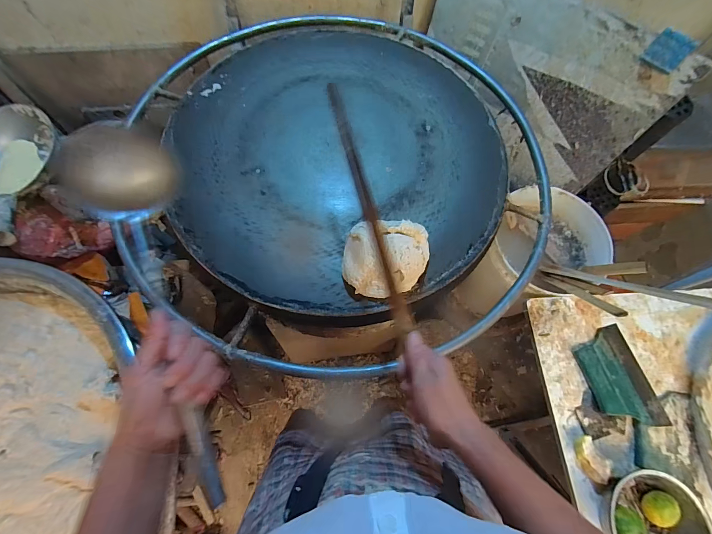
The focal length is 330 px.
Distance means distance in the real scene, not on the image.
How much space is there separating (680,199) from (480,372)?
0.901 metres

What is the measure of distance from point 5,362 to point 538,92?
48.95 inches

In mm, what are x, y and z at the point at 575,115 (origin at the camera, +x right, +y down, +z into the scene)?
(547, -378, 820)

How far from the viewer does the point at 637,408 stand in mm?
632

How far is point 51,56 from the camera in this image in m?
0.890

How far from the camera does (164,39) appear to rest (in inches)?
35.11

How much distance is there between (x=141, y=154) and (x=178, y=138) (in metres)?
0.342

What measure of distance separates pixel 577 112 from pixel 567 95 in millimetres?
50

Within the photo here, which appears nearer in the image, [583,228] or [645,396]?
[645,396]

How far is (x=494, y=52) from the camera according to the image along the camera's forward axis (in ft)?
2.814

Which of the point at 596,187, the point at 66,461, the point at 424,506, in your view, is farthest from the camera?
the point at 596,187

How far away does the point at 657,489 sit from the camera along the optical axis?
22.63 inches

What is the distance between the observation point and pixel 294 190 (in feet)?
1.909

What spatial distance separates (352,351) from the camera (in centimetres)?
130.7

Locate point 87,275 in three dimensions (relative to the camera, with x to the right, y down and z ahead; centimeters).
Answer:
(-58.5, 1.8, 71.7)

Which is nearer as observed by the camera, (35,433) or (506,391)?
(35,433)

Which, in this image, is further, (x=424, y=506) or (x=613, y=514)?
(x=613, y=514)

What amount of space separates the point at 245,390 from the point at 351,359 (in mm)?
407

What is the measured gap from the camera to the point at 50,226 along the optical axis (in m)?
0.692

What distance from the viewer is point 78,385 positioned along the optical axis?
53.8cm

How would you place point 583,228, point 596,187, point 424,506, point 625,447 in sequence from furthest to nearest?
point 596,187 > point 583,228 > point 625,447 > point 424,506

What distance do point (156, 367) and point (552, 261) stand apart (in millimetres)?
882

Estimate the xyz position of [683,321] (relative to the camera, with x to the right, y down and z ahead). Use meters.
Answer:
(0.717, 0.120, 0.721)
